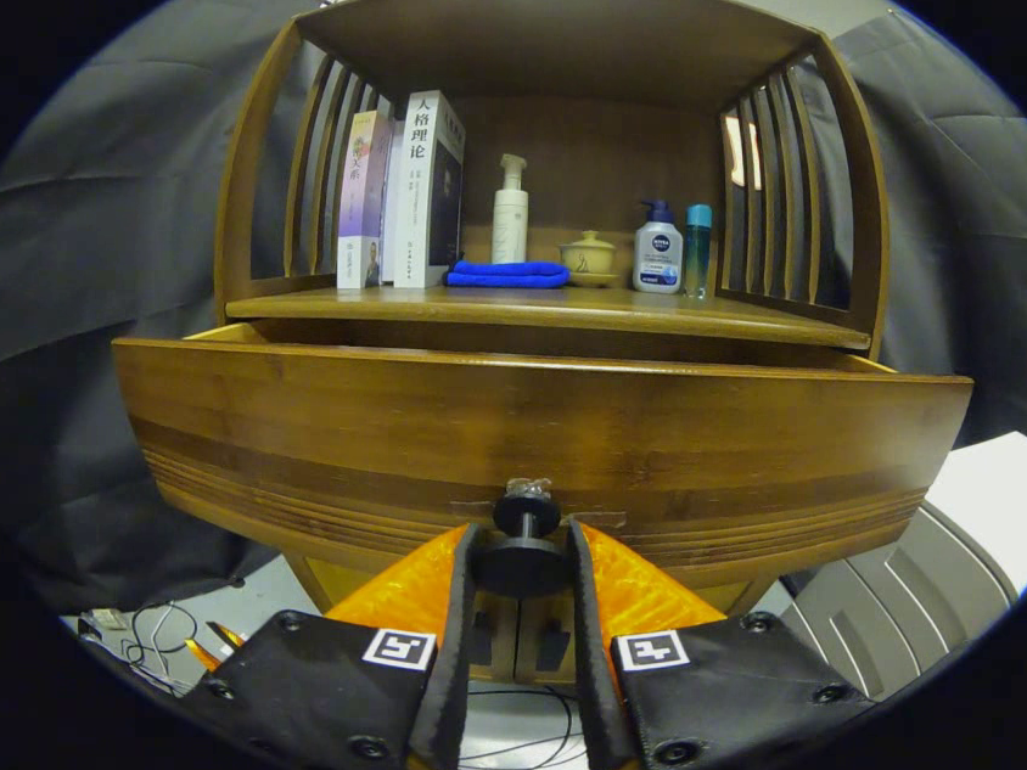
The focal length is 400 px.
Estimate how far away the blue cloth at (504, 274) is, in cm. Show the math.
Real span: about 12.8 cm
Endpoints: (449, 273), (568, 276)
Apparent span = sqrt((568 - 449)^2 + (276 - 273)^2) = 119 px
Depth = focal length * real span / apparent span = 400 * 12.8 / 119 = 43.0 cm
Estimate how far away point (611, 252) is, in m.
0.46
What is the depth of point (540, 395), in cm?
14.5
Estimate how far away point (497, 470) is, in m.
0.15
